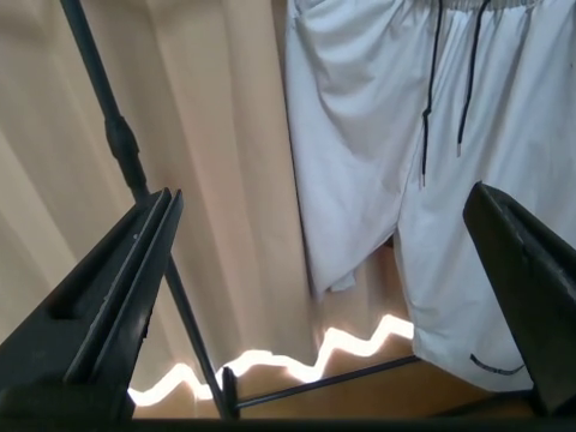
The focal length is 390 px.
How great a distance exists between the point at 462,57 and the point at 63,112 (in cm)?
61.9

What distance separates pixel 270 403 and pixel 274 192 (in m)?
0.621

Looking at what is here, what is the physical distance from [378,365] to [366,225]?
551mm

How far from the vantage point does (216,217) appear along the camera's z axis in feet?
2.843

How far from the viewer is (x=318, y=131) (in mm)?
660

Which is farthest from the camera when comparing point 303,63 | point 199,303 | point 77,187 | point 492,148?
point 199,303

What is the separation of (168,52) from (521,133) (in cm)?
54.1

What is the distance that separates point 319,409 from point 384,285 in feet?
1.194

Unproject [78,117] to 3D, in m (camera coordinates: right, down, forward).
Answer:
(-0.366, -0.173, 0.688)

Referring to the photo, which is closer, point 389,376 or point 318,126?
point 318,126

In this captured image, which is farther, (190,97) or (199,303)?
(199,303)

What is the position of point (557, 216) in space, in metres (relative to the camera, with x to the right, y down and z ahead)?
(0.336, 0.001, 0.488)

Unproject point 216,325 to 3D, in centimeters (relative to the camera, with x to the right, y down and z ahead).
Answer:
(-18.9, 28.7, 103.5)

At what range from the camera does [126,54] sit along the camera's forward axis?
24.10 inches

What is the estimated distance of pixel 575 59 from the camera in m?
0.404

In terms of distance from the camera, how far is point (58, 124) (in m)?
0.665

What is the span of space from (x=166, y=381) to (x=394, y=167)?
0.900m

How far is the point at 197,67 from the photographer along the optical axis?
0.666m

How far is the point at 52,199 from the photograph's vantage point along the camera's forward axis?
0.700 m

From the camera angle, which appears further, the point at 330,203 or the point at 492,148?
the point at 330,203

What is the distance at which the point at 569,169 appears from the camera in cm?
46.0

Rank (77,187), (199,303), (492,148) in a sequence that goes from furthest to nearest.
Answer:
(199,303) > (77,187) > (492,148)

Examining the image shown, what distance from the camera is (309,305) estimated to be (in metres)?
0.943
